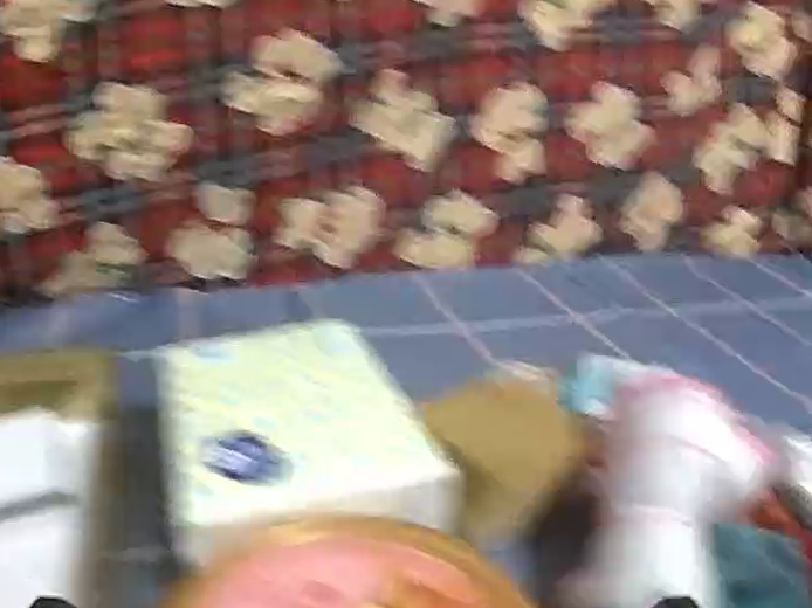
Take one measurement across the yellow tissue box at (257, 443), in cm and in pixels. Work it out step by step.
Actual size ≈ 9.4 cm
Edges: (163, 457), (421, 419)
Size in pixels = √((421 - 163)² + (457 - 419)²) = 261 px
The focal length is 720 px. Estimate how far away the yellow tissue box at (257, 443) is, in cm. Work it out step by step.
Distance from the camera = focal length × actual size / size in pixels = 720 × 9.4 / 261 = 25.9 cm
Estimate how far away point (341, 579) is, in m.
0.190
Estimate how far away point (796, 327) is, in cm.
49.1
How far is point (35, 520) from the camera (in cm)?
27.4
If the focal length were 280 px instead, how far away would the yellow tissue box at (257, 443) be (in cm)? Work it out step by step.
Distance from the camera = focal length × actual size / size in pixels = 280 × 9.4 / 261 = 10.1 cm
